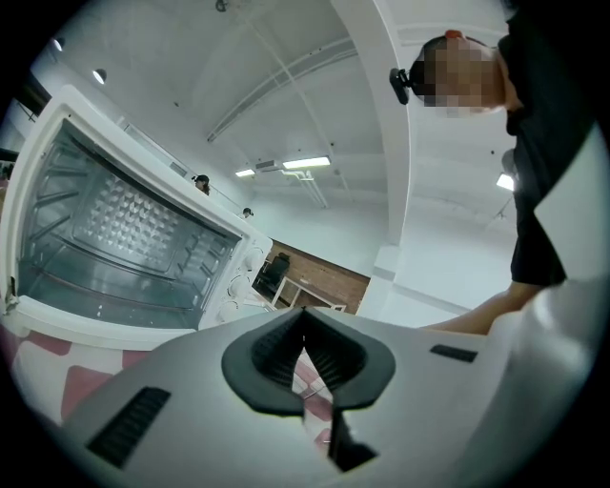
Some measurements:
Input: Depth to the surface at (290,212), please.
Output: approximately 14.0 feet
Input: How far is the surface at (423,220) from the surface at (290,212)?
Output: approximately 11.2 feet
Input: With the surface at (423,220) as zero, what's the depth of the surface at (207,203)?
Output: approximately -7.2 feet
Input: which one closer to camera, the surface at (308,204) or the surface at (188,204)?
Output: the surface at (188,204)
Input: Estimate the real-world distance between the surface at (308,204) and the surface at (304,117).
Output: approximately 7.4 feet
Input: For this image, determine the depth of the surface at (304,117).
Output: approximately 7.1 feet
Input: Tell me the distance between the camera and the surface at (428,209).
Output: approximately 7.9 feet
